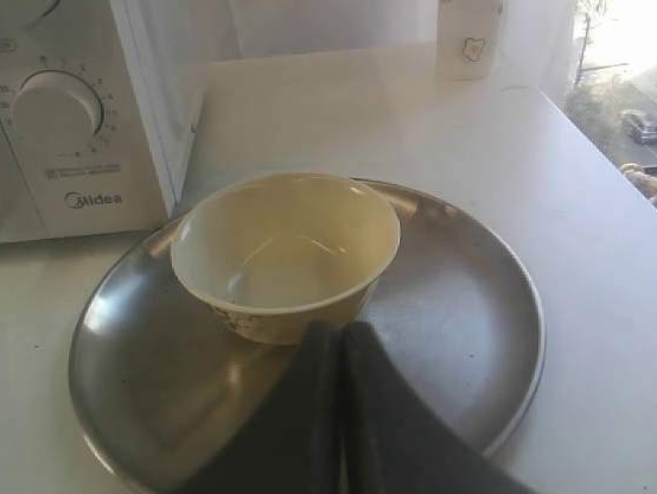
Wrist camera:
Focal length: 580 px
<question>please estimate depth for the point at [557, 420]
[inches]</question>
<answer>11.8</answer>
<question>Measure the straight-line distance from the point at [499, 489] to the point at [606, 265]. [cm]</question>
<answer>36.6</answer>
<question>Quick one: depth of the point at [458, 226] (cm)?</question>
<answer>42.3</answer>
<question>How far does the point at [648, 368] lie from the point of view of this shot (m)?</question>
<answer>0.322</answer>
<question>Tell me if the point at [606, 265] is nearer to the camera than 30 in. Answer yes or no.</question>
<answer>Yes.</answer>
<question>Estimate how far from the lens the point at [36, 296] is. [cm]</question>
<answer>40.2</answer>
